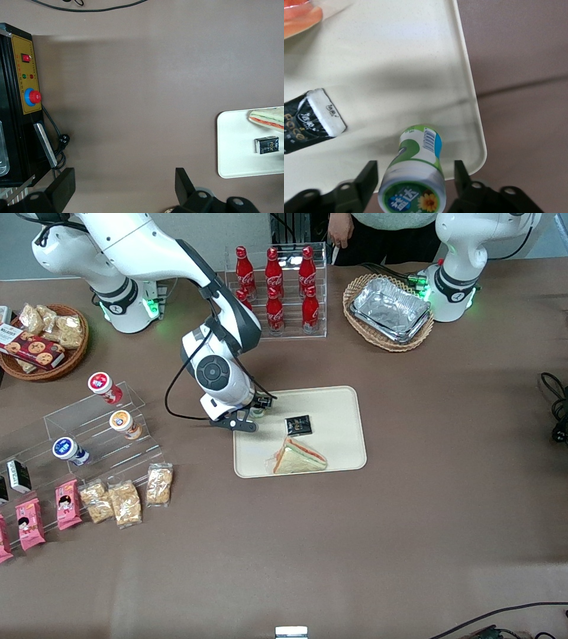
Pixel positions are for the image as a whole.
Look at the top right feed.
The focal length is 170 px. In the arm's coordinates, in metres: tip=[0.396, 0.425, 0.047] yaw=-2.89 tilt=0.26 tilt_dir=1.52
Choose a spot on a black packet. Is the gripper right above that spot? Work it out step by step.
Black packet: at (310, 119)
Going straight down, the gripper lands at: (417, 165)
Offset right in the picture ≈ -0.114 m
Offset up in the picture ≈ 0.032 m
Picture right, in the arm's axes = (cos(yaw), sin(yaw)) = (cos(-2.89), sin(-2.89)) = (-0.969, -0.249)
Picture up, in the arm's axes = (-sin(yaw), cos(yaw)) = (0.249, -0.969)
Move = offset right × picture right + offset up × picture up = -0.114 × (-0.969, -0.249) + 0.032 × (0.249, -0.969) = (0.118, -0.003) m
Target = tip + move = (0.396, 0.425) + (0.118, -0.003) = (0.514, 0.422) m
Length of the move = √(0.118² + (-0.003)²) = 0.118 m
Lined up (within 0.02 m)? 0.118 ≥ 0.02, so no
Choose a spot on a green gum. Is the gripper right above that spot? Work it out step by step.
Green gum: at (414, 173)
Going straight down, the gripper lands at: (417, 165)
Offset right in the picture ≈ 0.002 m
Offset up in the picture ≈ 0.015 m (measured parallel to the ground, though from here the point appears below the landing spot)
Picture right, in the arm's axes = (cos(yaw), sin(yaw)) = (cos(-2.89), sin(-2.89)) = (-0.969, -0.249)
Picture up, in the arm's axes = (-sin(yaw), cos(yaw)) = (0.249, -0.969)
Move = offset right × picture right + offset up × picture up = 0.002 × (-0.969, -0.249) + 0.015 × (0.249, -0.969) = (0.002, -0.015) m
Target = tip + move = (0.396, 0.425) + (0.002, -0.015) = (0.398, 0.410) m
Length of the move = √(0.002² + (-0.015)²) = 0.015 m
Lined up (within 0.02 m)? 0.015 < 0.02, so yes
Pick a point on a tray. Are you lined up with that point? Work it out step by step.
Tray: at (395, 57)
Going straight down, the gripper lands at: (417, 165)
Offset right in the picture ≈ -0.027 m
Offset up in the picture ≈ 0.089 m
Picture right, in the arm's axes = (cos(yaw), sin(yaw)) = (cos(-2.89), sin(-2.89)) = (-0.969, -0.249)
Picture up, in the arm's axes = (-sin(yaw), cos(yaw)) = (0.249, -0.969)
Move = offset right × picture right + offset up × picture up = -0.027 × (-0.969, -0.249) + 0.089 × (0.249, -0.969) = (0.048, -0.080) m
Target = tip + move = (0.396, 0.425) + (0.048, -0.080) = (0.444, 0.345) m
Length of the move = √(0.048² + (-0.080)²) = 0.093 m
Lined up (within 0.02 m)? 0.093 ≥ 0.02, so no
